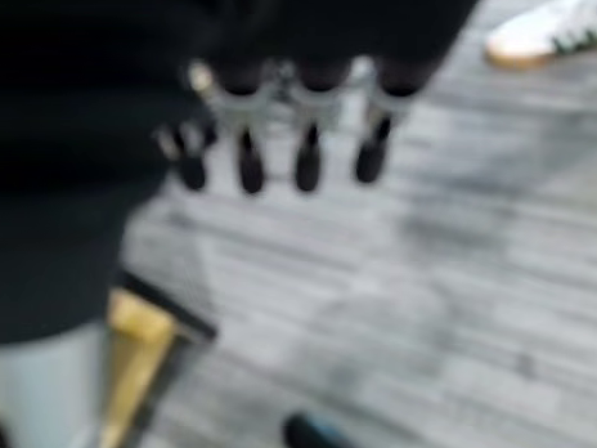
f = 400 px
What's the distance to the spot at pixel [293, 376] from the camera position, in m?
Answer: I'd say 0.657 metres.
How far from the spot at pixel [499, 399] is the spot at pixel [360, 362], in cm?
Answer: They're about 20.2 centimetres apart.
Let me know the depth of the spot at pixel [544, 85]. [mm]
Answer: That's 805 millimetres.
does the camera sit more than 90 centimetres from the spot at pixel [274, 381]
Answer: no
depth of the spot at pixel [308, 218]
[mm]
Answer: It's 794 millimetres away.
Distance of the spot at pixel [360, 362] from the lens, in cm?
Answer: That's 64.2 centimetres.
